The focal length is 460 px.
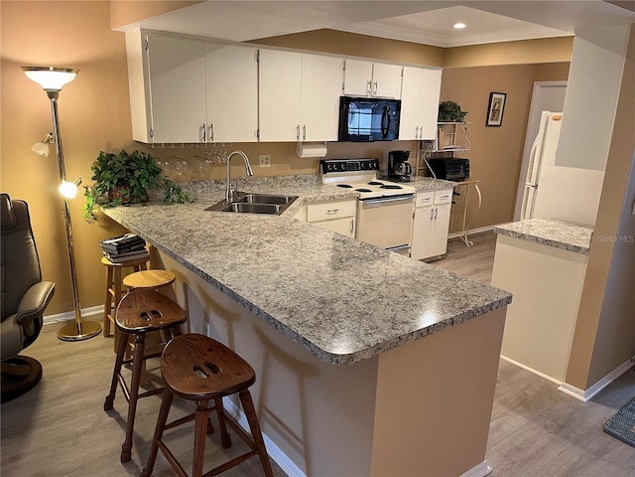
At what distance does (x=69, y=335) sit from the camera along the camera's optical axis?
3277 millimetres

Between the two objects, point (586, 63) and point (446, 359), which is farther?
point (586, 63)

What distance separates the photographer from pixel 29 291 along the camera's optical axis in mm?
2660

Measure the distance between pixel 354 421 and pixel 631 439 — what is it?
1.72 metres

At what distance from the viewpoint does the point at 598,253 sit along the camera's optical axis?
8.61 ft

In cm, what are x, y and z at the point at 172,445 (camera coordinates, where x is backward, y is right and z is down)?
(-227, -72, 102)

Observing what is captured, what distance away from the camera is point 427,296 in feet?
5.88

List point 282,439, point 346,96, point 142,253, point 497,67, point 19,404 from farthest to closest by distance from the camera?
point 497,67, point 346,96, point 142,253, point 19,404, point 282,439

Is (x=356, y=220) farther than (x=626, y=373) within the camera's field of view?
Yes

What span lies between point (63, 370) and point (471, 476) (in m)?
2.45

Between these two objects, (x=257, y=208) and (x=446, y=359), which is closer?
(x=446, y=359)

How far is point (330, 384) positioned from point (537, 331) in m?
1.91

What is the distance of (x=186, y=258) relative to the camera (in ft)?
7.13

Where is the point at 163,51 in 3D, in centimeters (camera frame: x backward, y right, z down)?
(-319, -107, -130)

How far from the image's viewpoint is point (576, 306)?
2799mm

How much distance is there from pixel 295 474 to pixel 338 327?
96 cm

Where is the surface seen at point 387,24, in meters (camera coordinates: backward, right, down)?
(-4.35, 0.66, -2.03)

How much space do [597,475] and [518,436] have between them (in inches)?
14.7

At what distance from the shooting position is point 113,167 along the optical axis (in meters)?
3.21

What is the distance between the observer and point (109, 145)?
344 centimetres

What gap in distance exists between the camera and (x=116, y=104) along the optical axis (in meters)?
3.41

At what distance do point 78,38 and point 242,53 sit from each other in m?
1.14

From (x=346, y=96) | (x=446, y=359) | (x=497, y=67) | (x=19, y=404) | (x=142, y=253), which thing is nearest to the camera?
(x=446, y=359)
